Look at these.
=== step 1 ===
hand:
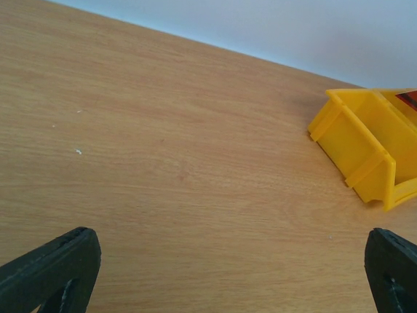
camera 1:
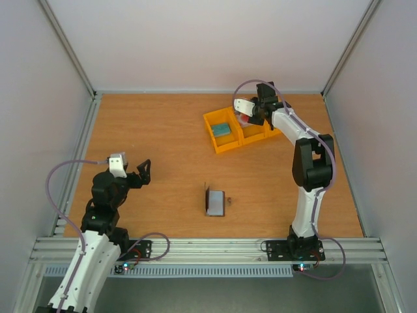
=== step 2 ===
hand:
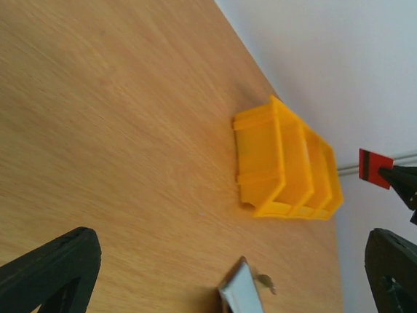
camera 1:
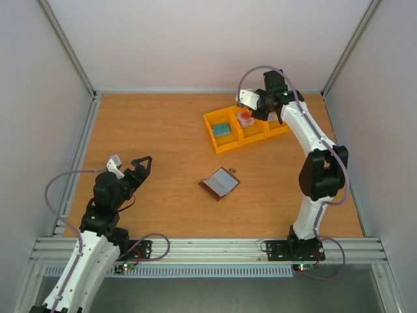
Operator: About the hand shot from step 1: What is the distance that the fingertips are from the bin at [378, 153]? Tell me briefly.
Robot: Something like 0.322 m.
